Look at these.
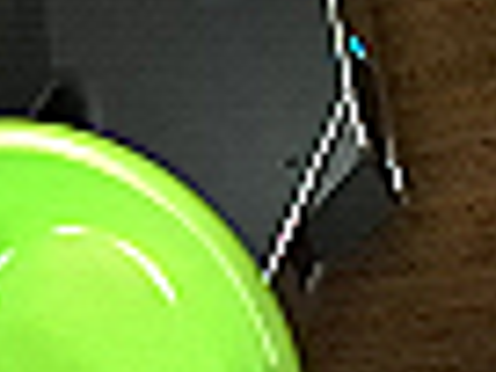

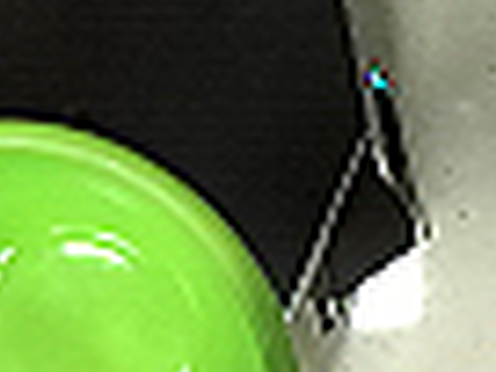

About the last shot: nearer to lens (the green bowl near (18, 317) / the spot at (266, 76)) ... the green bowl near (18, 317)
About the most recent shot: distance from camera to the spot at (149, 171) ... 158 millimetres
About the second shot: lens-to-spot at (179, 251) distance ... 165 millimetres
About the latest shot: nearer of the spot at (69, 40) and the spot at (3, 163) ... the spot at (3, 163)
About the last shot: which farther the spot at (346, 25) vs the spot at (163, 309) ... the spot at (346, 25)
